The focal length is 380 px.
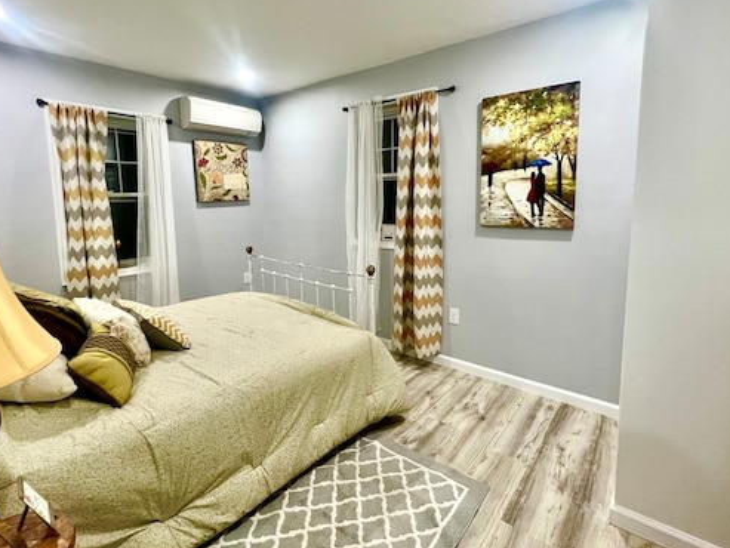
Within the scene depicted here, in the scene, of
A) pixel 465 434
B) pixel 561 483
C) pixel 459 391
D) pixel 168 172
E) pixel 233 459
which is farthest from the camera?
pixel 168 172

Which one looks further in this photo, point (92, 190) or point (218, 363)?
point (92, 190)

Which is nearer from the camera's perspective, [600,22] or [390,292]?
[600,22]

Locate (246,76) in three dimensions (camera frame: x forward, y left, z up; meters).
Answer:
(3.31, 1.08, 1.80)

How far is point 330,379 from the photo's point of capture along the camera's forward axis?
1996 mm

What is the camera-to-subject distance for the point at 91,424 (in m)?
1.36

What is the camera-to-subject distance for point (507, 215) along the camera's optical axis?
8.60 feet

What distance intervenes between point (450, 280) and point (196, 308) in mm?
1875

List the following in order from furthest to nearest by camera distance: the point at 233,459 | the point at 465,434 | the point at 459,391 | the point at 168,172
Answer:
the point at 168,172 → the point at 459,391 → the point at 465,434 → the point at 233,459

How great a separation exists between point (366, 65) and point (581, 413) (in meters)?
3.00

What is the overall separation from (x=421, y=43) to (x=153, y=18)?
1760 mm

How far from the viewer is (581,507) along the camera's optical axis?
180cm

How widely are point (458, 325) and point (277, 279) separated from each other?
2.02m

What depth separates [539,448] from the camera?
2.19 metres

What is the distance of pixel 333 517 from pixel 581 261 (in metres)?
1.98

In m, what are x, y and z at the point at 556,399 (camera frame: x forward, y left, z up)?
(2.67, -1.27, -0.82)

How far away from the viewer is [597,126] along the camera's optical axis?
87.5 inches

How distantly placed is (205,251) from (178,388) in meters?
2.52

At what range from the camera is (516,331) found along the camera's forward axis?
276cm

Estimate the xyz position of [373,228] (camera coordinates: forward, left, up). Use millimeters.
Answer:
(3255, -70, 398)

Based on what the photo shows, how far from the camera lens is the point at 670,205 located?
140 centimetres

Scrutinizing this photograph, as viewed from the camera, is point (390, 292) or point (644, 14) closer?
point (644, 14)

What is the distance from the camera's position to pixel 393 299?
10.6ft
